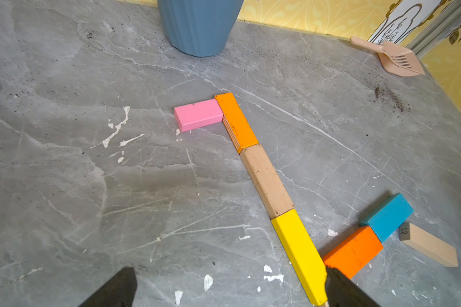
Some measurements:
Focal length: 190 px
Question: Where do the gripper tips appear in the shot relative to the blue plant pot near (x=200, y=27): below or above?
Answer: below

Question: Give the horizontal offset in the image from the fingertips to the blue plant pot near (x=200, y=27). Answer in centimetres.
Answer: left 3.6

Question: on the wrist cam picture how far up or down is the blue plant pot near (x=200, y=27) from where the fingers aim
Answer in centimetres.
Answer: up 12.9

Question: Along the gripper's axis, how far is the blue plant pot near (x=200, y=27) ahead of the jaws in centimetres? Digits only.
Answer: 26.1

